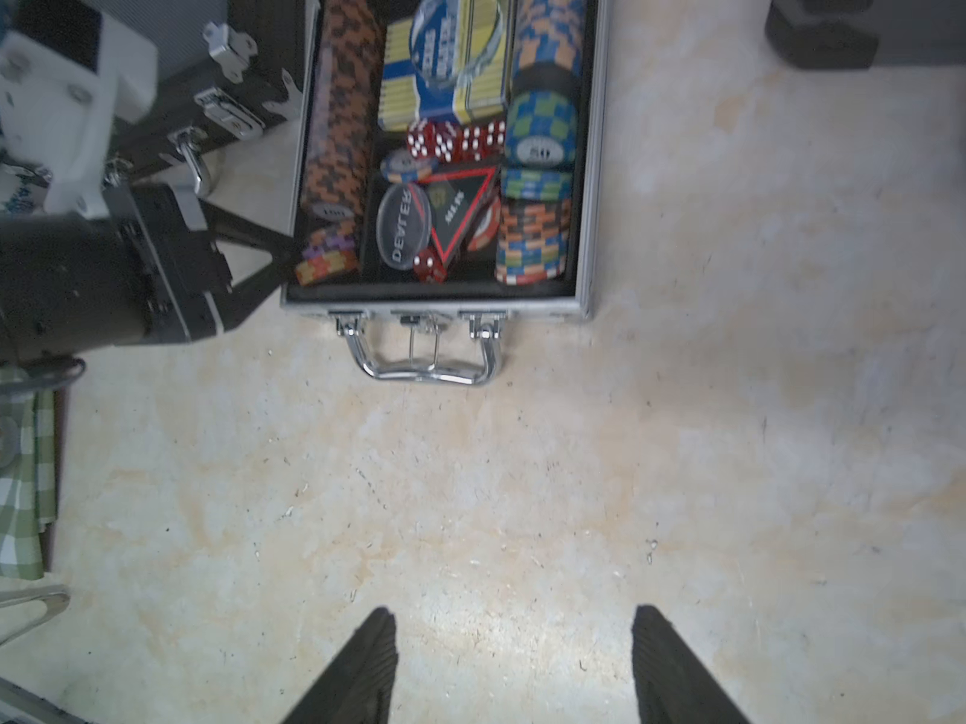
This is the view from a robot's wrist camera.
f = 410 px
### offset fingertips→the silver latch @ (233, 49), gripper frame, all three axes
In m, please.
left: 0.19 / up: 0.15 / forward: 0.26

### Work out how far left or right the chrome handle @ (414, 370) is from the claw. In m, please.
left: 0.07

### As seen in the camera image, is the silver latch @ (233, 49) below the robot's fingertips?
no

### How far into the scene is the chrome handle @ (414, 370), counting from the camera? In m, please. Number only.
0.26

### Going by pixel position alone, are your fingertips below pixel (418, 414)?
yes

